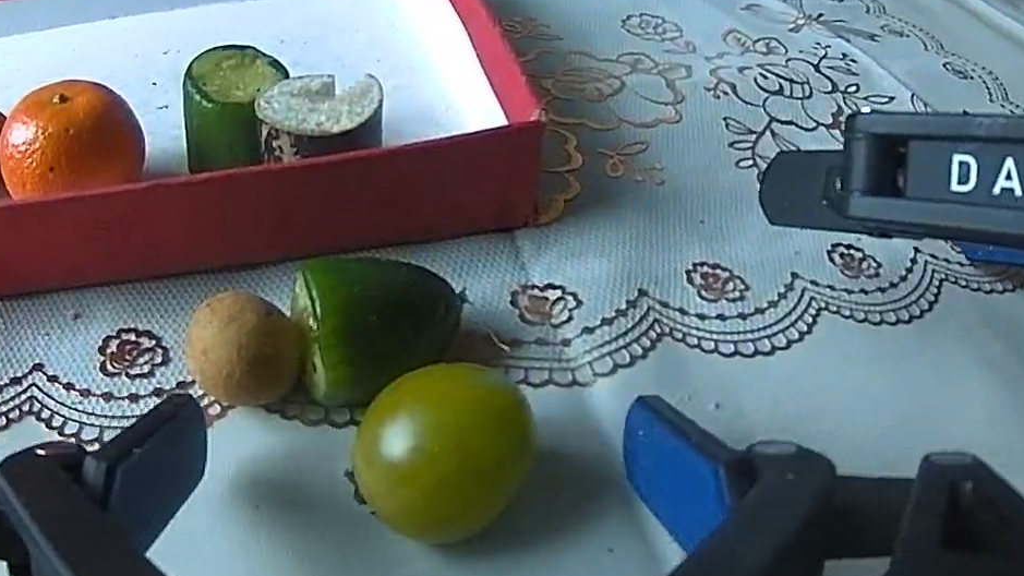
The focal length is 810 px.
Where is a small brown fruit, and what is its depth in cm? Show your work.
Location: (241, 348)
Edges: (185, 349), (304, 349)
Apparent size = 304 - 185 = 119 px
Physical size: about 2.5 cm
Distance = focal length * physical size / apparent size = 810 * 2.5 / 119 = 17.0 cm
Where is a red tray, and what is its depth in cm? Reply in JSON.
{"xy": [59, 271], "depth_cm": 19.5}
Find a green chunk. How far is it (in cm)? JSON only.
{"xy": [375, 326], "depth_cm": 16.9}
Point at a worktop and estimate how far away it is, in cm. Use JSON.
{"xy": [660, 129], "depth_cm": 27.9}
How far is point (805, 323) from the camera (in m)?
0.201
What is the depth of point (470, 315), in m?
0.201
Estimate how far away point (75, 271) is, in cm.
19.6
